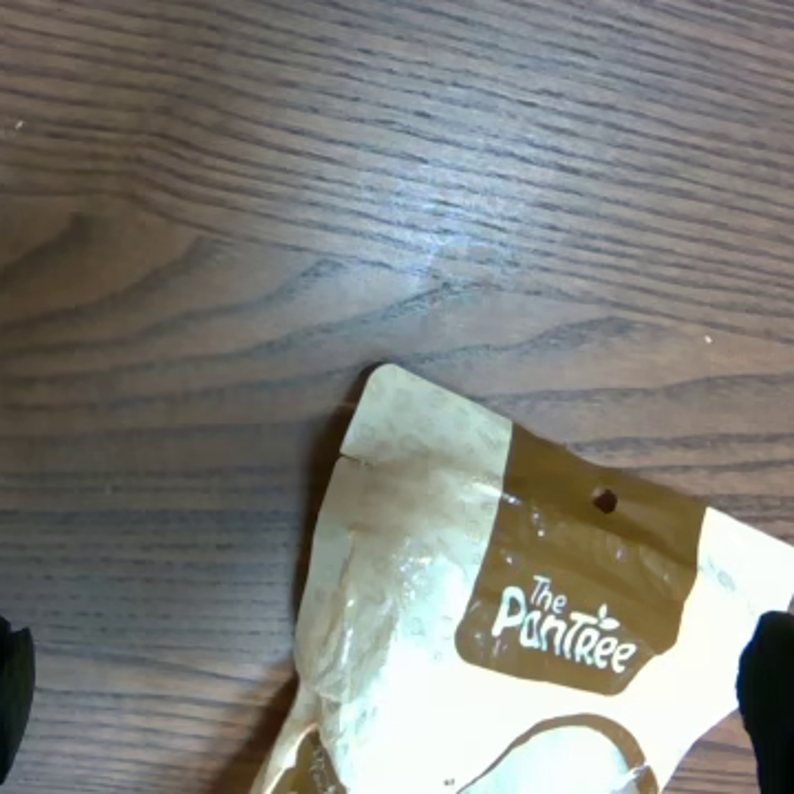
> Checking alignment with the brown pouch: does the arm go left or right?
Right.
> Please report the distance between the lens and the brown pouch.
0.190 m.
